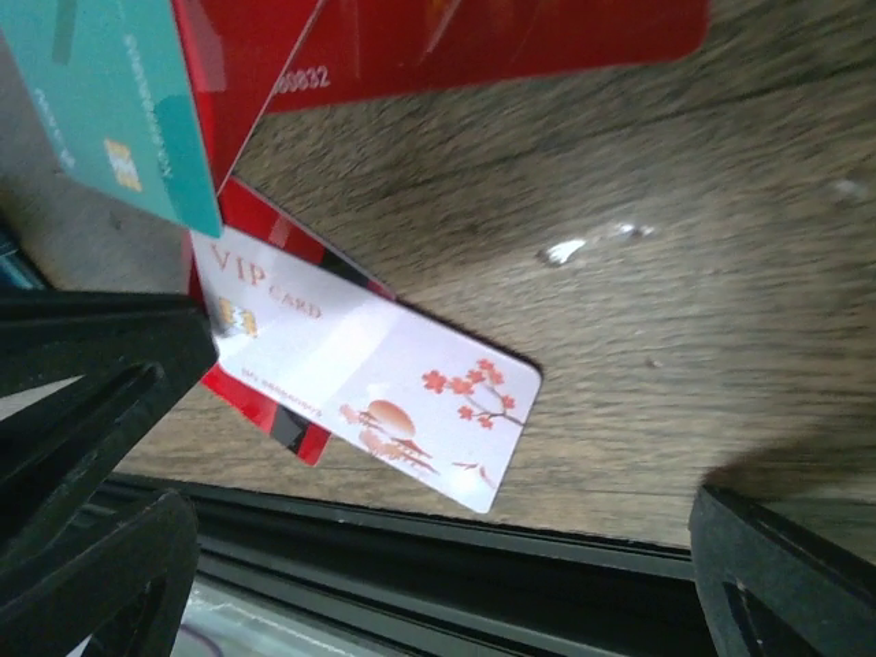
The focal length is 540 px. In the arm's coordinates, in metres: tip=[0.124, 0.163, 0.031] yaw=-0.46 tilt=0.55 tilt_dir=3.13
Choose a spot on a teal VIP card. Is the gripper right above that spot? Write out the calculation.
Teal VIP card: pixel (101, 62)
Going straight down, the gripper lands at: (498, 433)
Error right in the picture: about -0.087 m
Error up in the picture: about 0.064 m
Picture right, in the arm's axes = (cos(yaw), sin(yaw)) = (cos(-0.46), sin(-0.46)) = (0.896, -0.444)
Picture up, in the arm's axes = (-sin(yaw), cos(yaw)) = (0.444, 0.896)
Move = error right * picture right + error up * picture up = -0.087 * (0.896, -0.444) + 0.064 * (0.444, 0.896) = (-0.050, 0.096) m
New position = tip + move = (0.124, 0.163) + (-0.050, 0.096) = (0.074, 0.259) m
Length of the move = sqrt((-0.050)^2 + 0.096^2) = 0.108 m
Lined up (within 0.02 m)? 0.108 >= 0.02, so no
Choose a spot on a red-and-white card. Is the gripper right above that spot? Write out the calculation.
Red-and-white card: pixel (408, 389)
Going straight down, the gripper lands at: (498, 433)
Error right in the picture: about -0.022 m
Error up in the picture: about 0.004 m
Picture right, in the arm's axes = (cos(yaw), sin(yaw)) = (cos(-0.46), sin(-0.46)) = (0.896, -0.444)
Picture up, in the arm's axes = (-sin(yaw), cos(yaw)) = (0.444, 0.896)
Move = error right * picture right + error up * picture up = -0.022 * (0.896, -0.444) + 0.004 * (0.444, 0.896) = (-0.018, 0.013) m
New position = tip + move = (0.124, 0.163) + (-0.018, 0.013) = (0.106, 0.176) m
Length of the move = sqrt((-0.018)^2 + 0.013^2) = 0.022 m
Lined up (within 0.02 m)? 0.022 >= 0.02, so no
